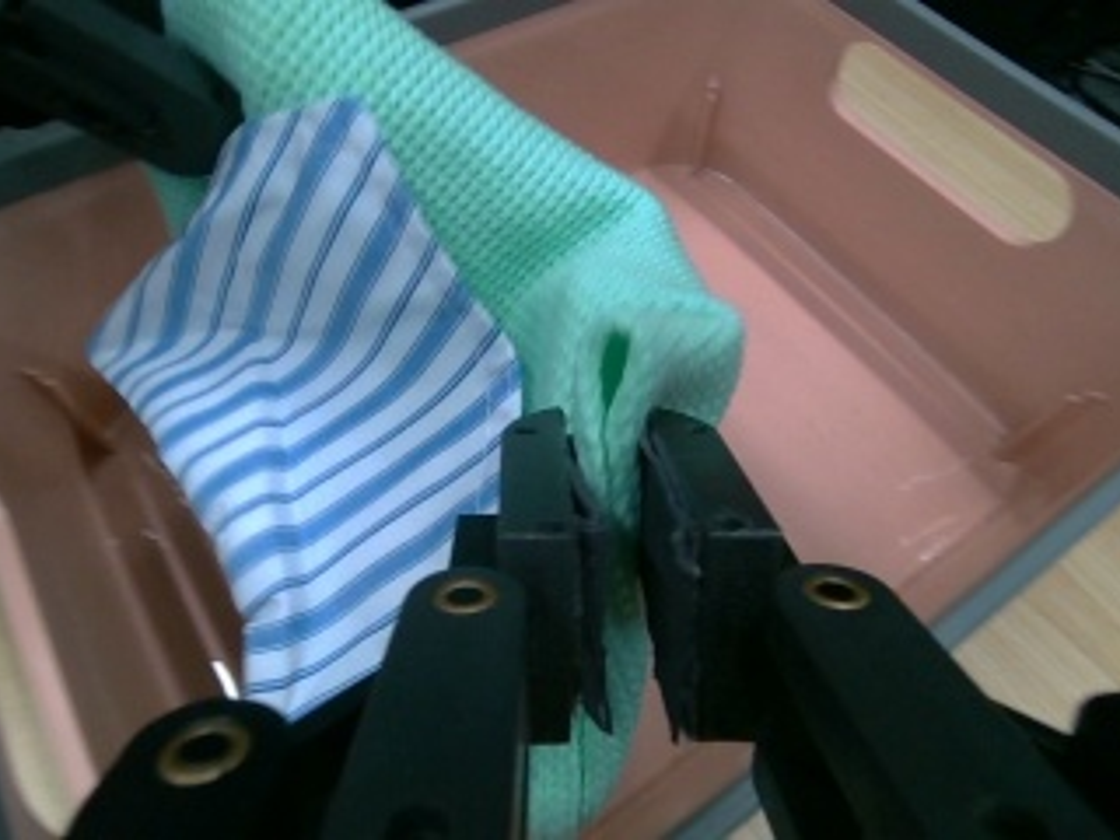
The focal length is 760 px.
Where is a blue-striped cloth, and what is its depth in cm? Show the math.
Location: (309, 362)
Opposite edges: (169, 468), (493, 318)
Apparent size = sqrt((493 - 169)^2 + (468 - 318)^2) = 357 px
Physical size: about 5.9 cm
Depth = focal length * physical size / apparent size = 760 * 5.9 / 357 = 12.6 cm
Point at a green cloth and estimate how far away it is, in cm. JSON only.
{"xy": [558, 236], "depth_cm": 12.0}
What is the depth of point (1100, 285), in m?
0.197
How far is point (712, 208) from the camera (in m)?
0.286
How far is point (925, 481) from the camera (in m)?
0.230
